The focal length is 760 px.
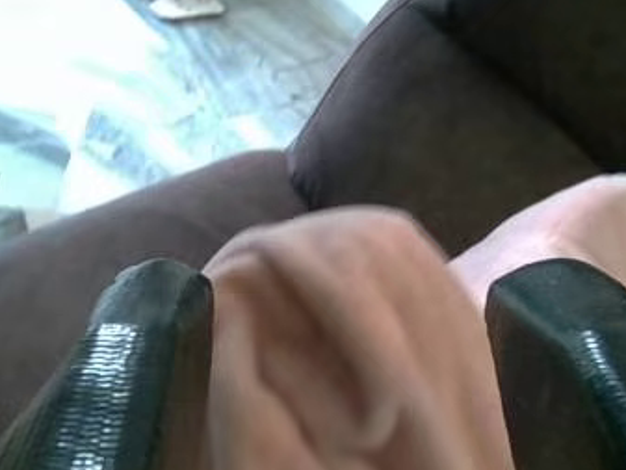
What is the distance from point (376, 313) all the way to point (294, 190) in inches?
20.10

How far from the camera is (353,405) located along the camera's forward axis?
0.148 meters

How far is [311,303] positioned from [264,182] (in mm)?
501

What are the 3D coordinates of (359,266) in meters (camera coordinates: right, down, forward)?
(0.010, 0.007, 0.162)

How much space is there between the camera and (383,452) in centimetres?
14.8

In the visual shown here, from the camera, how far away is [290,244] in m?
0.171

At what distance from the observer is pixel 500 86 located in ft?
1.968

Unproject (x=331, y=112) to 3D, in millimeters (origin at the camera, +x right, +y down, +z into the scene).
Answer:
(16, -103, 641)

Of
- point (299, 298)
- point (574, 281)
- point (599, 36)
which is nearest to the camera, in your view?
point (574, 281)

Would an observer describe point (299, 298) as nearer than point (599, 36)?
Yes

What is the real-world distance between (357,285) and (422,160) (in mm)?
449

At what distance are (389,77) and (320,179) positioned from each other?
0.332 ft

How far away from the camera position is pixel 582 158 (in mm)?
591

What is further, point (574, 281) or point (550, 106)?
point (550, 106)

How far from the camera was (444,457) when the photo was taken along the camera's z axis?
0.484 ft

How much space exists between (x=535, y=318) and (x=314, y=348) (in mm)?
73

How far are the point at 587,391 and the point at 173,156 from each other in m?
1.555

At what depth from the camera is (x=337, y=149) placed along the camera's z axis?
62.9 cm

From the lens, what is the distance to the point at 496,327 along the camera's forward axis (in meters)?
0.101

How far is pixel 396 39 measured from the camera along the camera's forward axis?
2.063 feet

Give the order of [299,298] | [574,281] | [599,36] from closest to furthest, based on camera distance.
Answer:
[574,281]
[299,298]
[599,36]

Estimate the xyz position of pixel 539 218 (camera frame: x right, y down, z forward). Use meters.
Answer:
(0.132, -0.010, 0.443)

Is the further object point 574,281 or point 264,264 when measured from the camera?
point 264,264
